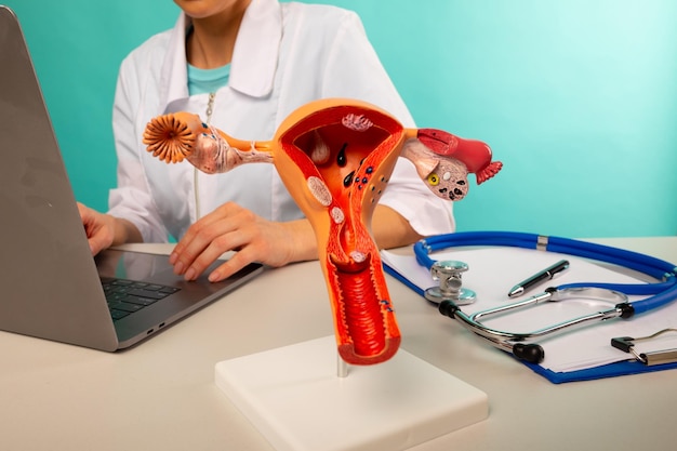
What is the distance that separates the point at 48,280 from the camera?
49cm

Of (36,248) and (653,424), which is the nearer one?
(653,424)

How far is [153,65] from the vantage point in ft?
3.91

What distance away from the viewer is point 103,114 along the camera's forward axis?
228cm

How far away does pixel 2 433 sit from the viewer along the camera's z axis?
40 cm

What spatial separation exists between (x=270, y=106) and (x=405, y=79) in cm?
138

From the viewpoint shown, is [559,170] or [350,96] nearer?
[350,96]

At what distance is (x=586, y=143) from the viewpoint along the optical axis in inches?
97.8

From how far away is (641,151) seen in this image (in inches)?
98.1

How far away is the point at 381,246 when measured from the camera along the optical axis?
834 mm

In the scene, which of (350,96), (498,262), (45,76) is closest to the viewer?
(498,262)

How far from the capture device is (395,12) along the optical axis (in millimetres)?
2332

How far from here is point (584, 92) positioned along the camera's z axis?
2.44m

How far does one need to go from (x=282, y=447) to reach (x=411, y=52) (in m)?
2.16

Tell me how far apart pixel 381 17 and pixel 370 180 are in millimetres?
2058

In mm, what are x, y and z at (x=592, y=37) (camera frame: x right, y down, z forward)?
(977, -725, 2402)

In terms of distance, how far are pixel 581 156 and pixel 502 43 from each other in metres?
0.55

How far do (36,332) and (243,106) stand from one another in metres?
0.62

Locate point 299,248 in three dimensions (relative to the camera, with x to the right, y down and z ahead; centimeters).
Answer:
(-5, 3, 77)

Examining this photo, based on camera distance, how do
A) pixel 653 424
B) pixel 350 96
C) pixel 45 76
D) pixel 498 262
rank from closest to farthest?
pixel 653 424, pixel 498 262, pixel 350 96, pixel 45 76

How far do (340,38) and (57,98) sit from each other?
158 centimetres

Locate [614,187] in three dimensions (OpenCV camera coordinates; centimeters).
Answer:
(112, -15, 252)

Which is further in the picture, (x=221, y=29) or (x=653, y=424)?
(x=221, y=29)
